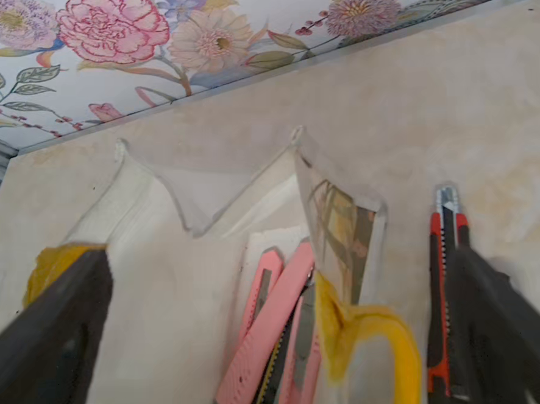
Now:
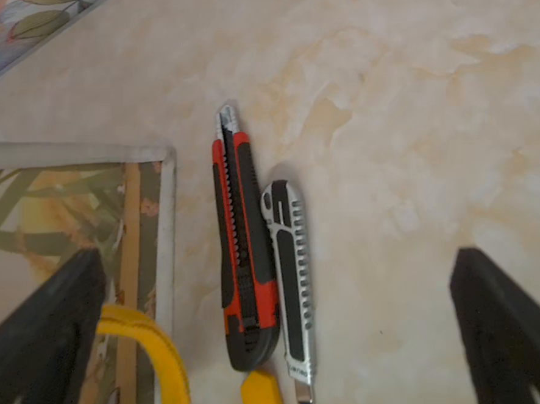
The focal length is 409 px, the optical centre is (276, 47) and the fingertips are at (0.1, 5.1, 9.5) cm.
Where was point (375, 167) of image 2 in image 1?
out of view
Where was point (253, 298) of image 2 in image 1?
[465, 370]
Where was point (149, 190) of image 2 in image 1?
[362, 234]
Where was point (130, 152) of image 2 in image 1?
[353, 195]
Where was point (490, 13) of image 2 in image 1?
out of view
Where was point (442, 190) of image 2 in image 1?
out of view
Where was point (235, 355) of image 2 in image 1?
out of view
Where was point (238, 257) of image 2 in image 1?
[449, 326]
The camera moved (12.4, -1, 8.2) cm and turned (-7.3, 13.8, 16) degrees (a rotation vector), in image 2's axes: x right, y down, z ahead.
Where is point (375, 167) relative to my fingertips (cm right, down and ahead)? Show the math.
In image 1: out of view, so can't triangulate
Estimated depth ≈ 27.7 cm
Right of the camera ≈ 6.7 cm
Down from the camera ≈ 7.6 cm
Offset = (right, down, depth) − fingertips = (6.7, 7.6, 27.7) − (0.1, 5.1, 9.5) = (6.6, 2.5, 18.2) cm
Between the fingers? no
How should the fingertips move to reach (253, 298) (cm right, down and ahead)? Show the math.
In image 1: (465, 370)
Lens distortion: small
Corrected for the turn = (465, 370) rotated by (7.3, -13.8, -16) degrees = (407, 229)
Disparity in x = 407 − 253 = 154 px
Pixels from centre = 407 − 276 = 131 px
Depth = (focal length × move right − pixels from centre × move ahead) ÷ disparity = (409 × 12.4 − 131 × 8.2) ÷ 154 = (5071.6 − 1074.2) ÷ 154 = 3997.4 ÷ 154 = 26.0 cm
Right of the camera ≈ -1.5 cm
Down from the camera ≈ 14.9 cm
Offset = (right, down, depth) − fingertips = (-1.5, 14.9, 26.0) − (0.1, 5.1, 9.5) = (-1.6, 9.8, 16.5) cm
Between the fingers? no
